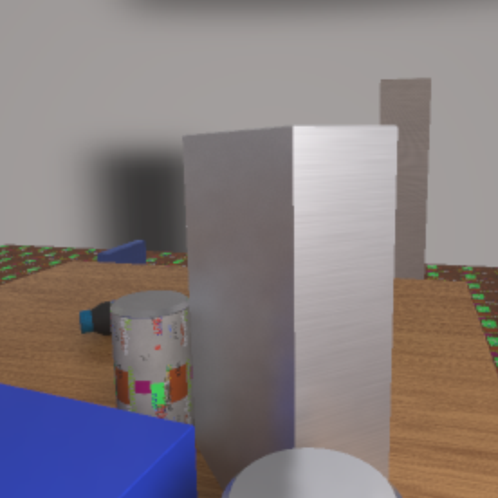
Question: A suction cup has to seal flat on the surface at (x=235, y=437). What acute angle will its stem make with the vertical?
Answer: 90 degrees

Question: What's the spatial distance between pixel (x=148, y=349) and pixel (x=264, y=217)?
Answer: 191 millimeters

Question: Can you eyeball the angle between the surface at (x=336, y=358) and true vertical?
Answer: 0 degrees

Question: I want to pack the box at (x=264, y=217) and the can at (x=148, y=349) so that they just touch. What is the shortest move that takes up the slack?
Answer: 5 millimeters

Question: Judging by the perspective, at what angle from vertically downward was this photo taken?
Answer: 79 degrees

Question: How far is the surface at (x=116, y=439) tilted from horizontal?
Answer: 0 degrees

